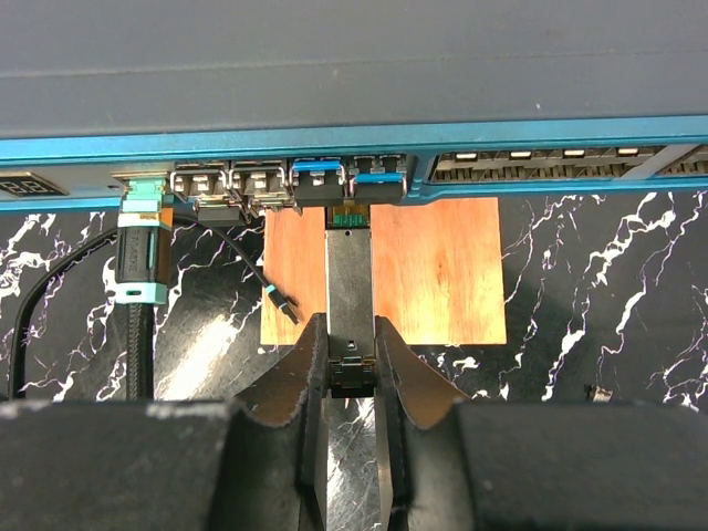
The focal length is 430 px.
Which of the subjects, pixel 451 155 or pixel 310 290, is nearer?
pixel 451 155

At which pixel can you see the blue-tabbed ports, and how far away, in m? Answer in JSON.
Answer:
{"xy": [379, 178], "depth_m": 0.103}

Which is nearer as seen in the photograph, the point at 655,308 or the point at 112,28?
the point at 112,28

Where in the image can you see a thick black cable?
[142,278]

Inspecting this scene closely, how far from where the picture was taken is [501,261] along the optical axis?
16.41 inches

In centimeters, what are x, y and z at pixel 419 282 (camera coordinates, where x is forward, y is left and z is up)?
(40.0, -5.7, -1.1)

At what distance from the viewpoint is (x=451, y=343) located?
0.392m

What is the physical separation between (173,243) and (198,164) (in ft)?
1.114

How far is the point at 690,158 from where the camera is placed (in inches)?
4.58

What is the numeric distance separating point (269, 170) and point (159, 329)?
346 mm

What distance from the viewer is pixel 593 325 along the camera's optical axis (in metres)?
0.410

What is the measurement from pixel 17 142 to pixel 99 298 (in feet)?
1.154

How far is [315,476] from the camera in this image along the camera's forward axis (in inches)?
3.02

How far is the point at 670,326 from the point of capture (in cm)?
41.2

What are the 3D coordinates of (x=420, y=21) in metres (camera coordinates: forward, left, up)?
(0.101, -0.015, 0.059)

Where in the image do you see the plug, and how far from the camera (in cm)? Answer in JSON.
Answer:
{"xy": [351, 282], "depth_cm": 12.9}

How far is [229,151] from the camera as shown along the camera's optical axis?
0.321ft

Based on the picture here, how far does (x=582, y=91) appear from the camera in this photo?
0.097 m

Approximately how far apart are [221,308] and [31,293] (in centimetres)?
17.8

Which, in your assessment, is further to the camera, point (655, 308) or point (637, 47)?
point (655, 308)
